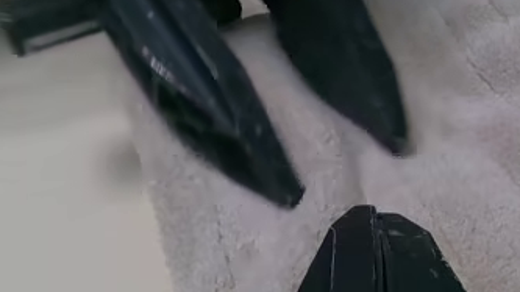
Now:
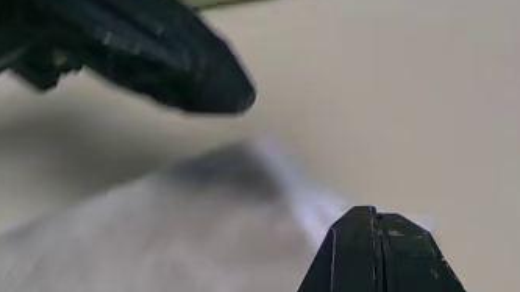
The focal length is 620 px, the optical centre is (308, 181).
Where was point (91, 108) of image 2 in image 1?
out of view
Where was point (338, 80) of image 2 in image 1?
out of view
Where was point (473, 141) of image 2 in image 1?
out of view
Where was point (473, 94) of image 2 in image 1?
out of view
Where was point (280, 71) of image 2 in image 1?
out of view
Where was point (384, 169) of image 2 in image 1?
out of view
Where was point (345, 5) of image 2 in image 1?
out of view
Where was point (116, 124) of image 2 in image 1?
out of view
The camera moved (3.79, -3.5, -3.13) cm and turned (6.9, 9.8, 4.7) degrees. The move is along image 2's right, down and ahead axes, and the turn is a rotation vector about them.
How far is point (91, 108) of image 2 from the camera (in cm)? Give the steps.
Same point in image 1: out of view, so can't triangulate
Estimated depth ≈ 31.2 cm
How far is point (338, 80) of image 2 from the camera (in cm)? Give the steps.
Same point in image 1: out of view, so can't triangulate
Estimated depth ≈ 35.2 cm
